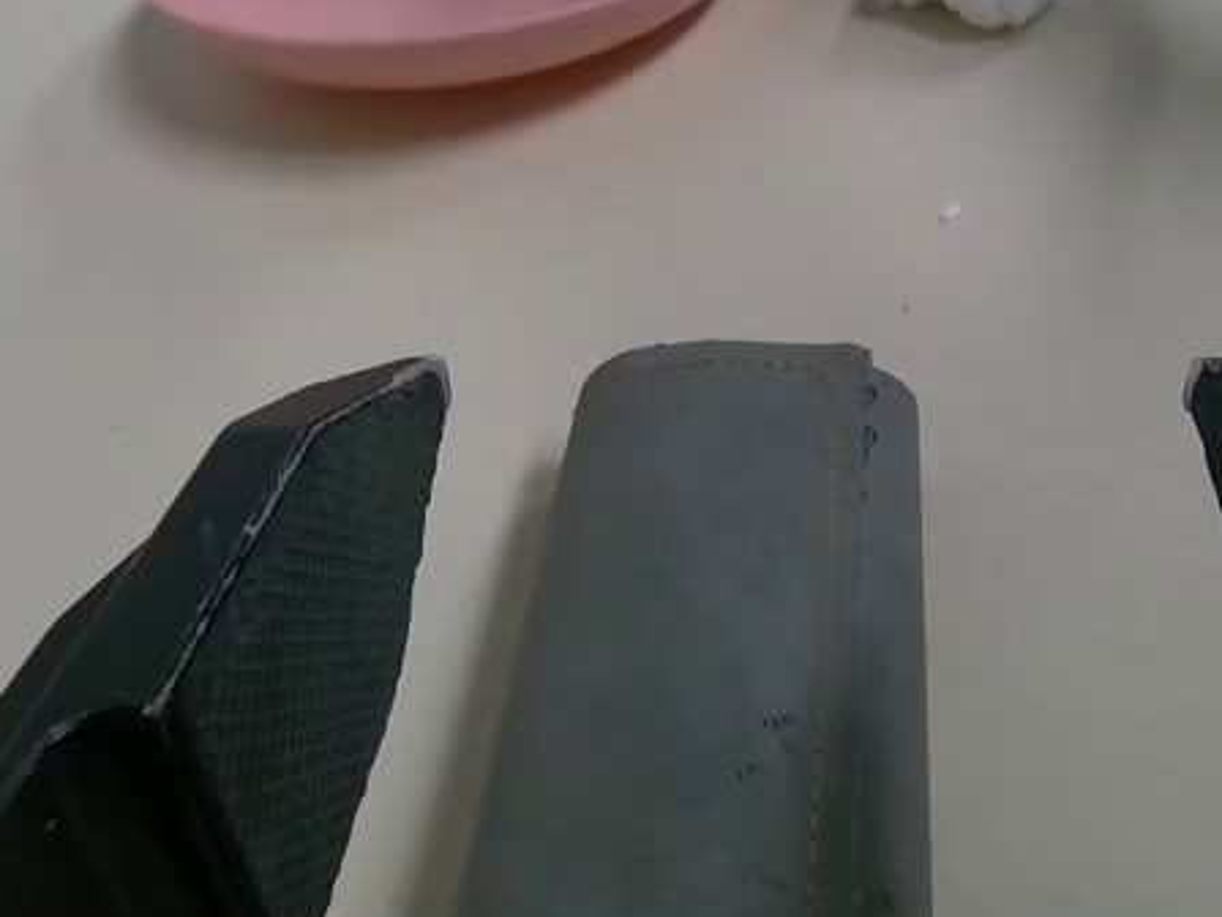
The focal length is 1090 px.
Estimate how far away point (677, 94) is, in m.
0.30
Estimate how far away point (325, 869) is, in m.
0.07
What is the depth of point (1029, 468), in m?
0.20
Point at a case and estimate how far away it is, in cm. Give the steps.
Pixel: (735, 653)
Endpoints: (522, 645), (923, 645)
Size in the image = 923 − 522 = 401 px
Actual size ≈ 6.1 cm
Distance = focal length × actual size ÷ size in the image = 1090 × 6.1 ÷ 401 = 16.6 cm
